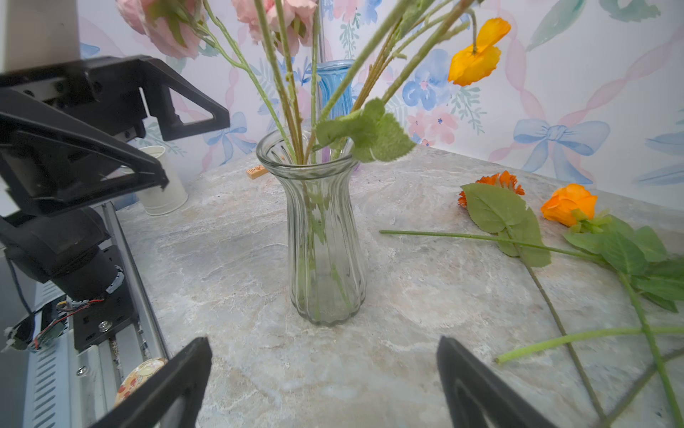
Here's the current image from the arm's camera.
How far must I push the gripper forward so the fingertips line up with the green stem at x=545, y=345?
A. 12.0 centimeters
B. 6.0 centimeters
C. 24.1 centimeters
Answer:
A
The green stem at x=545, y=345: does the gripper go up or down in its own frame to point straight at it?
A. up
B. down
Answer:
B
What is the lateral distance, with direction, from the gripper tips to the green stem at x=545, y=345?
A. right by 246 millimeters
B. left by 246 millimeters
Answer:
A
